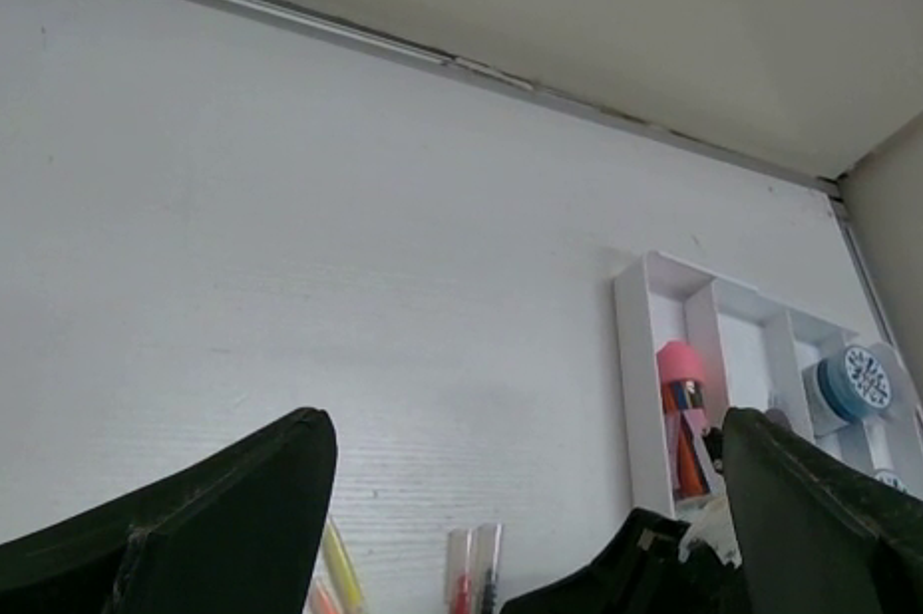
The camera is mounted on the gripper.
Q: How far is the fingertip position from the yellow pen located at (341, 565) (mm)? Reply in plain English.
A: Roughly 321mm.
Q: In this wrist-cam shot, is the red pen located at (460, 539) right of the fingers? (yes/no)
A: no
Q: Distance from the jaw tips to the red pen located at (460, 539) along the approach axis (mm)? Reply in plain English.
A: 123mm.
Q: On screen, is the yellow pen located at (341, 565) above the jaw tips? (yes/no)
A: No.
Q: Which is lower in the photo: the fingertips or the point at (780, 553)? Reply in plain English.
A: The point at (780, 553) is lower in the photo.
